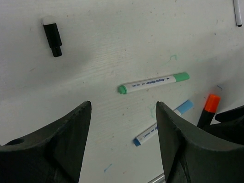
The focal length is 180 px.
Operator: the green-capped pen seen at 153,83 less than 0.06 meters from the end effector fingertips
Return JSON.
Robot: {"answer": false}
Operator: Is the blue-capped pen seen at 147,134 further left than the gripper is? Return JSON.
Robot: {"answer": false}
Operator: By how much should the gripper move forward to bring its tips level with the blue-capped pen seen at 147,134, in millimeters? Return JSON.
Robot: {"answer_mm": 39}
